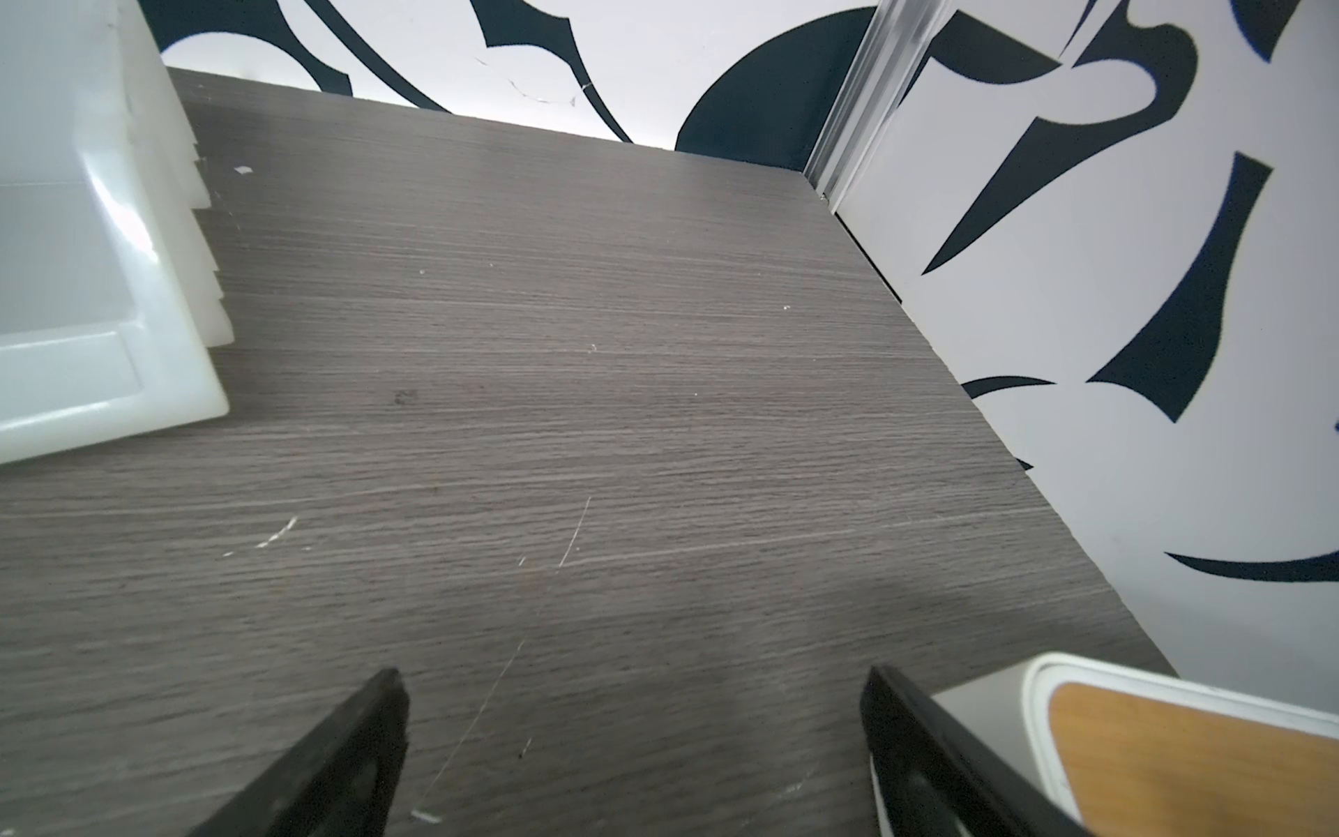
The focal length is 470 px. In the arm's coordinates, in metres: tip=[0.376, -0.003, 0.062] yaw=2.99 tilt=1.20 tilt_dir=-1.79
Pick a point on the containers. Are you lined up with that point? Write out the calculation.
Containers: pixel (109, 363)
Going straight down, the gripper lands at: (603, 742)
Error right in the picture: about -0.142 m
Error up in the picture: about 0.070 m
Picture right, in the arm's axes = (cos(yaw), sin(yaw)) = (cos(2.99), sin(2.99)) = (-0.989, 0.151)
Picture up, in the arm's axes = (-sin(yaw), cos(yaw)) = (-0.151, -0.989)
Move = error right * picture right + error up * picture up = -0.142 * (-0.989, 0.151) + 0.070 * (-0.151, -0.989) = (0.130, -0.091) m
Target = tip + move = (0.376, -0.003) + (0.130, -0.091) = (0.506, -0.094) m
Length of the move = sqrt(0.130^2 + (-0.091)^2) = 0.159 m
Lined up (within 0.02 m)? 0.159 >= 0.02, so no
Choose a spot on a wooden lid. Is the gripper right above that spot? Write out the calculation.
Wooden lid: pixel (1160, 740)
Going straight down, the gripper lands at: (603, 742)
Error right in the picture: about 0.122 m
Error up in the picture: about -0.006 m
Picture right, in the arm's axes = (cos(yaw), sin(yaw)) = (cos(2.99), sin(2.99)) = (-0.989, 0.151)
Picture up, in the arm's axes = (-sin(yaw), cos(yaw)) = (-0.151, -0.989)
Move = error right * picture right + error up * picture up = 0.122 * (-0.989, 0.151) + (-0.006) * (-0.151, -0.989) = (-0.120, 0.024) m
Target = tip + move = (0.376, -0.003) + (-0.120, 0.024) = (0.256, 0.021) m
Length of the move = sqrt((-0.120)^2 + 0.024^2) = 0.122 m
Lined up (within 0.02 m)? 0.122 >= 0.02, so no
